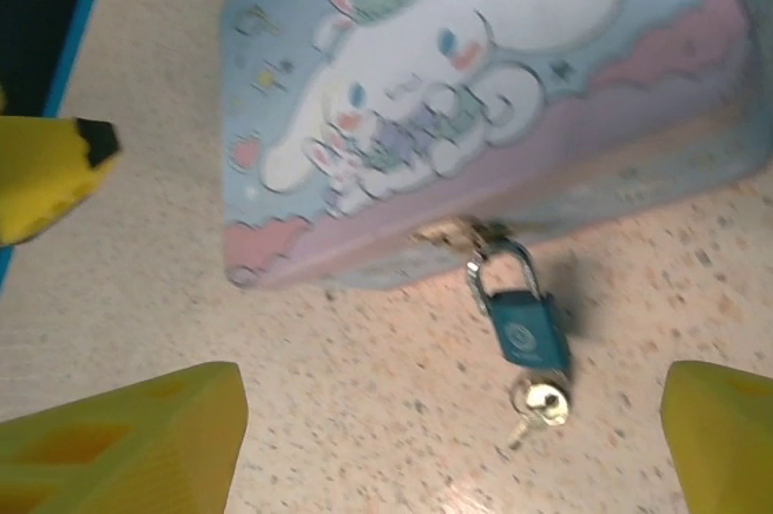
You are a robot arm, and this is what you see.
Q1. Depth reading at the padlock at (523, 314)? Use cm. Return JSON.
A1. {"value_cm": 17.3}

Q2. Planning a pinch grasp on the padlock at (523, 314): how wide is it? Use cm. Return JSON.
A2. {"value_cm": 2.2}

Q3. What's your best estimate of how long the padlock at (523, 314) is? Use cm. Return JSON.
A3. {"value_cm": 4.5}

